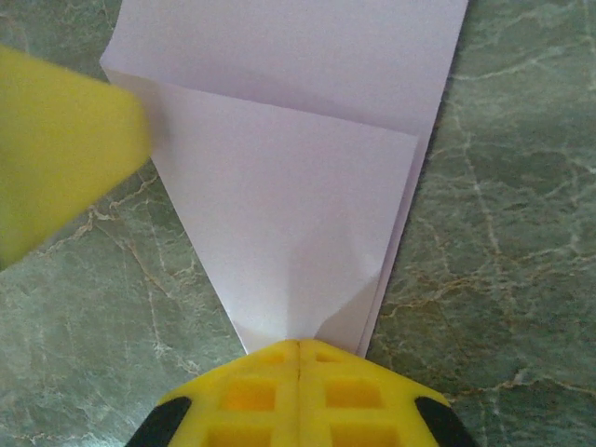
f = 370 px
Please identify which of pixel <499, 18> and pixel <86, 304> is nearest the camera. Pixel <499, 18>.
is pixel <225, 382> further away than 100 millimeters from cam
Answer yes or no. No.
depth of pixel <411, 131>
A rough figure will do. 76 millimeters.
